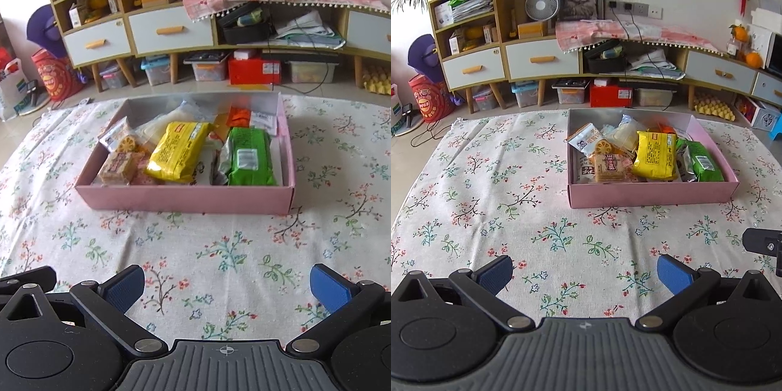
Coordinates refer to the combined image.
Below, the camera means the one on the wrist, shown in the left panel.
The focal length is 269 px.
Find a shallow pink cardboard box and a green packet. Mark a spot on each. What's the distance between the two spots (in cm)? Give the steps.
Shallow pink cardboard box: at (188, 199), depth ≈ 28.0 cm
Green packet: at (251, 157), depth ≈ 28.4 cm
Gap across the image ≈ 8.0 cm
Depth gap = 28.4 − 28.0 = 0.4 cm
Distance = √(gap across the image² + depth gap²) = √(8.0² + 0.4²) = 8.0 cm
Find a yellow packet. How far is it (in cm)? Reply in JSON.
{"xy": [179, 151], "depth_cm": 28.1}
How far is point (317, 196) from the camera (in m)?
0.301
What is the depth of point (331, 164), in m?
0.332
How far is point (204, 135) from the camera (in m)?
0.292
